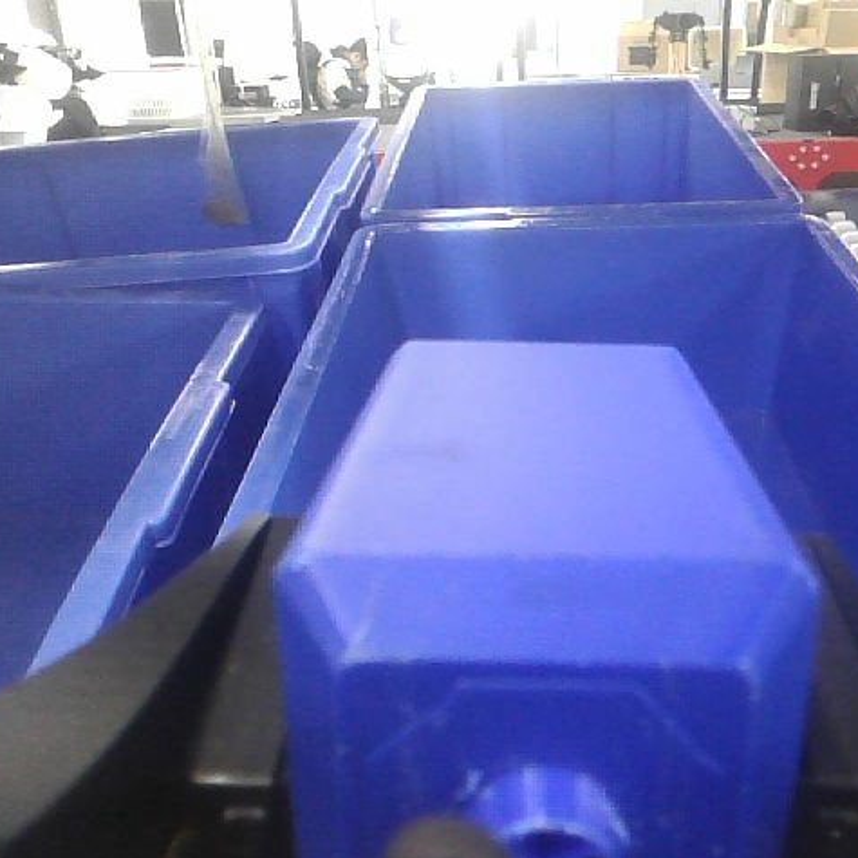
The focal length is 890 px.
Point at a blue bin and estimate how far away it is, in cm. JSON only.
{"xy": [542, 149], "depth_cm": 108.9}
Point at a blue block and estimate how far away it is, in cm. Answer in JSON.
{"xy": [546, 587], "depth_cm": 7.0}
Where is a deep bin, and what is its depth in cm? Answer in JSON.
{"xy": [102, 212], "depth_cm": 86.9}
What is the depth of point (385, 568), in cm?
7.2
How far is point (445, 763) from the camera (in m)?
0.067
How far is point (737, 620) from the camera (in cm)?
6.8
